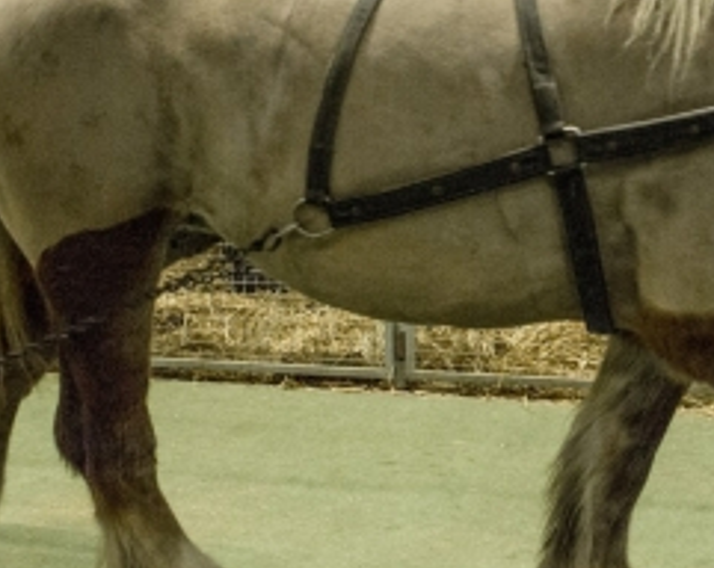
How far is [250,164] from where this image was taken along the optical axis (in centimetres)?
261

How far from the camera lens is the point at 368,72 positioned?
2.45 metres

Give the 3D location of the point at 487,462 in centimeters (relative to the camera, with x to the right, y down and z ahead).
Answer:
(37, 51, 425)

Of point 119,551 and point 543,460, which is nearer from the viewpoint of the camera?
point 119,551

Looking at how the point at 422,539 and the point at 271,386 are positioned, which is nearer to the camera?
the point at 422,539

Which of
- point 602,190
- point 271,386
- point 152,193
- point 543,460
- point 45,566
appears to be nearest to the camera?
point 602,190

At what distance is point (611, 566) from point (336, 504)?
127cm

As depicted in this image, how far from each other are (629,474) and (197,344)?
2982 mm

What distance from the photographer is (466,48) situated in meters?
2.39

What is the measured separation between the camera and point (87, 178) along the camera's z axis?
2.76 meters

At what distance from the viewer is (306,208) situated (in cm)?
253

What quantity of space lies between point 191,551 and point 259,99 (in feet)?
2.96

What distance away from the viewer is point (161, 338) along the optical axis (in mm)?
5576

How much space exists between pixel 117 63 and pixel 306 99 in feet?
1.31

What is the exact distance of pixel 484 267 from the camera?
96.9 inches

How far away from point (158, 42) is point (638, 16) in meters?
0.88

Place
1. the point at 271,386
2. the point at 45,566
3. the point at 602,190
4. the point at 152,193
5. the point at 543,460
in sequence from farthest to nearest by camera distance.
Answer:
the point at 271,386, the point at 543,460, the point at 45,566, the point at 152,193, the point at 602,190

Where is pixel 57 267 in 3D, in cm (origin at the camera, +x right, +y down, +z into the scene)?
(-56, -3, 284)

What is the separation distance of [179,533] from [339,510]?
100 cm

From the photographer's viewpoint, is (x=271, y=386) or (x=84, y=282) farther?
(x=271, y=386)

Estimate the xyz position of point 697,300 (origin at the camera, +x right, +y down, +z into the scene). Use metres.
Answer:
(0.53, 0.03, 2.29)

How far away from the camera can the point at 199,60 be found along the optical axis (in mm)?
2631

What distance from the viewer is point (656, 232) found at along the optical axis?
2316 millimetres
